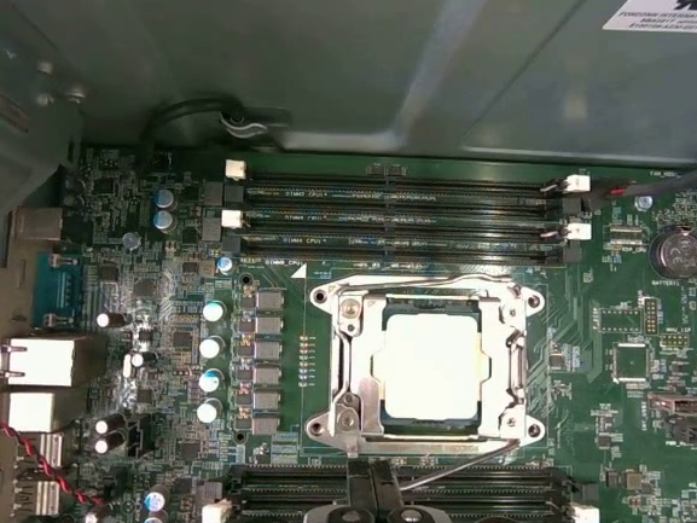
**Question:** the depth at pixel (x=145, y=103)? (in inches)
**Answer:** about 6.6in

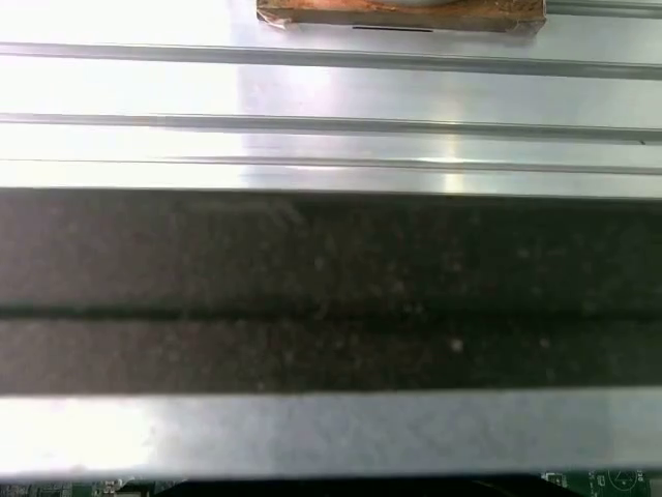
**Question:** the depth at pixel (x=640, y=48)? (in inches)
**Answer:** about 9.2in

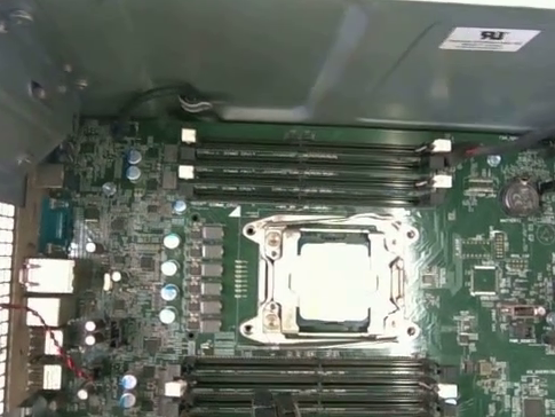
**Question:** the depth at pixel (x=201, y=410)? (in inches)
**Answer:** about 9.5in

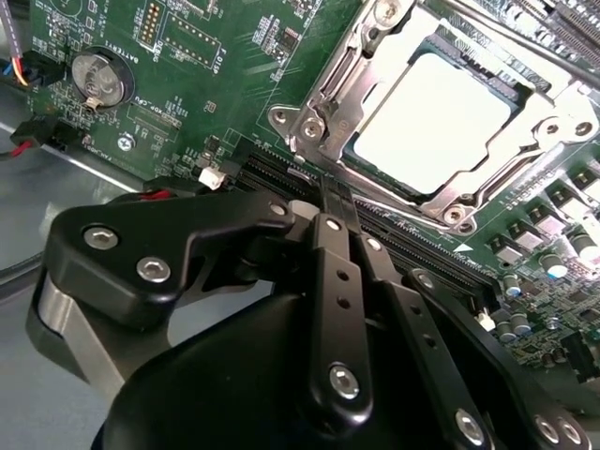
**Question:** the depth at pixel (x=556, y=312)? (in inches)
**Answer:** about 7.5in

